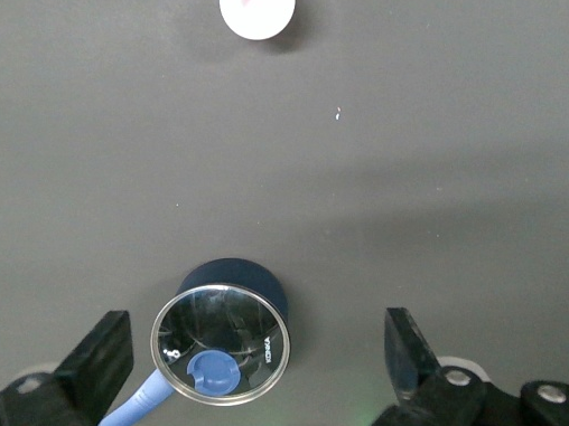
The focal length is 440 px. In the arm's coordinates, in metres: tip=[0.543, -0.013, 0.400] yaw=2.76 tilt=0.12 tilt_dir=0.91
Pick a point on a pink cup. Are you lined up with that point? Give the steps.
Pink cup: pixel (257, 0)
Going straight down, the gripper lands at: (289, 157)
Offset right in the image ≈ -0.029 m
Offset up in the image ≈ 0.182 m
Image right, in the arm's axes = (cos(yaw), sin(yaw)) = (cos(2.76), sin(2.76)) = (-0.928, 0.372)
Image up, in the arm's axes = (-sin(yaw), cos(yaw)) = (-0.372, -0.928)
Move = offset right × image right + offset up × image up = -0.029 × (-0.928, 0.372) + 0.182 × (-0.372, -0.928) = (-0.041, -0.180) m
Target = tip + move = (0.543, -0.013) + (-0.041, -0.180) = (0.502, -0.193) m
Distance to move = √((-0.041)² + (-0.180)²) = 0.185 m
Lined up (within 0.02 m)? 0.185 ≥ 0.02, so no
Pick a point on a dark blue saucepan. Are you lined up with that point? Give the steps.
Dark blue saucepan: pixel (227, 332)
Going straight down, the gripper lands at: (289, 157)
Offset right in the image ≈ -0.081 m
Offset up in the image ≈ -0.216 m
Image right, in the arm's axes = (cos(yaw), sin(yaw)) = (cos(2.76), sin(2.76)) = (-0.928, 0.372)
Image up, in the arm's axes = (-sin(yaw), cos(yaw)) = (-0.372, -0.928)
Move = offset right × image right + offset up × image up = -0.081 × (-0.928, 0.372) + (-0.216) × (-0.372, -0.928) = (0.156, 0.170) m
Target = tip + move = (0.543, -0.013) + (0.156, 0.170) = (0.699, 0.157) m
Distance to move = √(0.156² + 0.170²) = 0.231 m
Lined up (within 0.02 m)? 0.231 ≥ 0.02, so no
